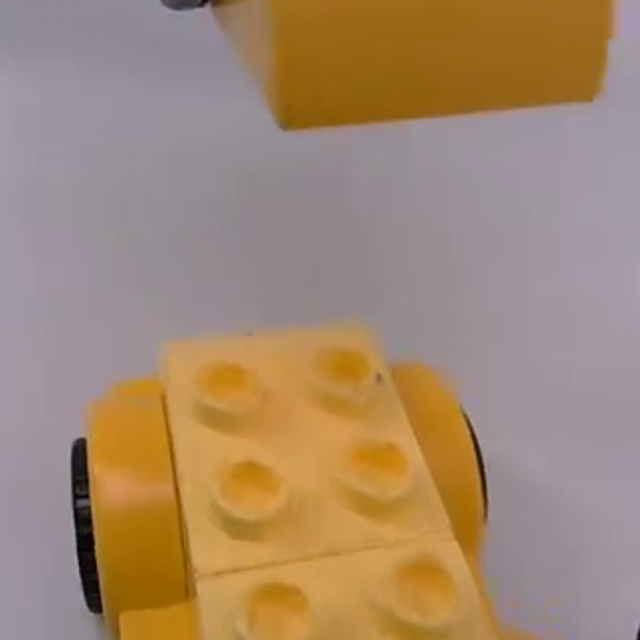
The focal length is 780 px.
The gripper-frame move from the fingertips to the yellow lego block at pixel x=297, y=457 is 4 millimeters to the right, 14 millimeters up and 14 millimeters forward.
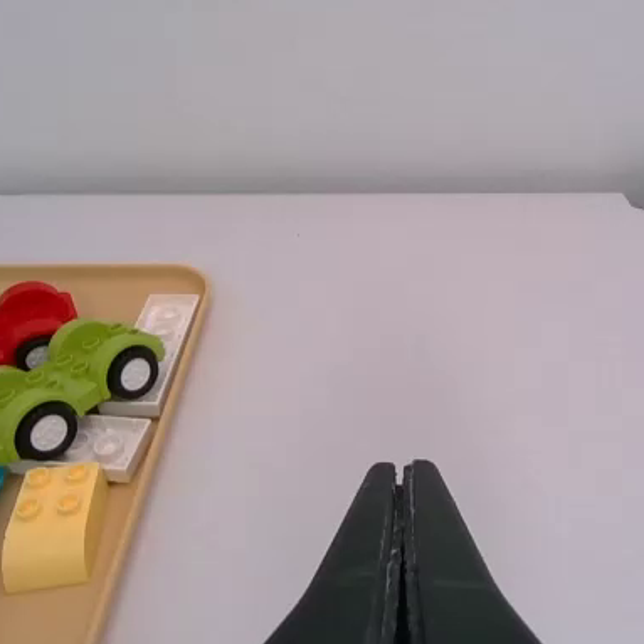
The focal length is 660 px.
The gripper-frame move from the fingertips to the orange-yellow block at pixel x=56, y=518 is 141 millimeters to the left, 142 millimeters down and 125 millimeters forward.
